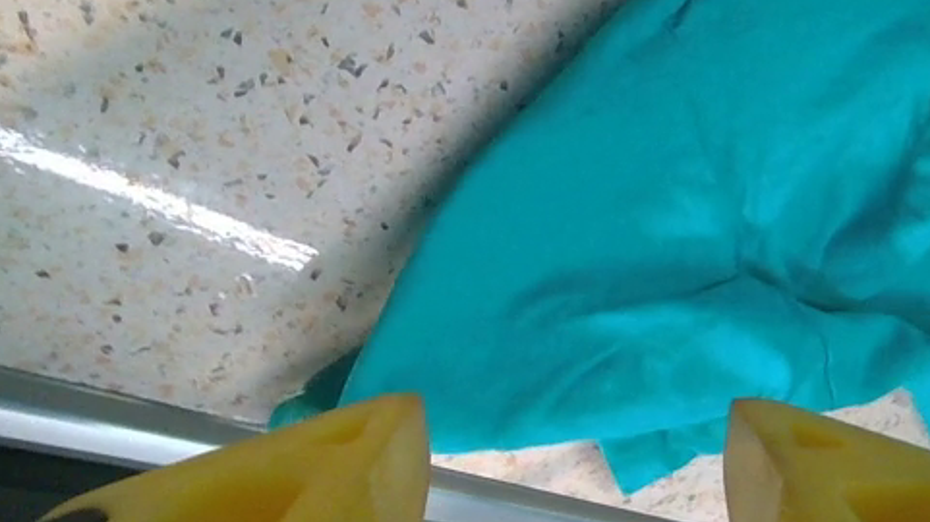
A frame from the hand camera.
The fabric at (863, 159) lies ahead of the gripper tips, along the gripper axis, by 15 cm.
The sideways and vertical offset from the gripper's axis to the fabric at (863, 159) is 9 cm to the right and 4 cm down.
